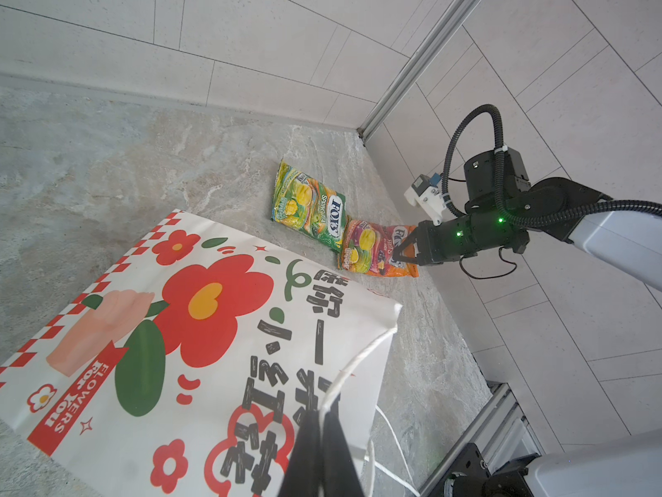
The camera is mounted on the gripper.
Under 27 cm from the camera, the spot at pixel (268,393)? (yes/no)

yes

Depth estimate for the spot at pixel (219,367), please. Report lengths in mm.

Depth: 186 mm.

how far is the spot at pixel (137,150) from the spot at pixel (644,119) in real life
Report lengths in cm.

Looks like 81.0 cm.

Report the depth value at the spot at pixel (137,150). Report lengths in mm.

419 mm or so.

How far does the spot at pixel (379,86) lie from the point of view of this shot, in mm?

Its depth is about 738 mm.

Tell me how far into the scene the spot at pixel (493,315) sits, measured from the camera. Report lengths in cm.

Maybe 68.1 cm.

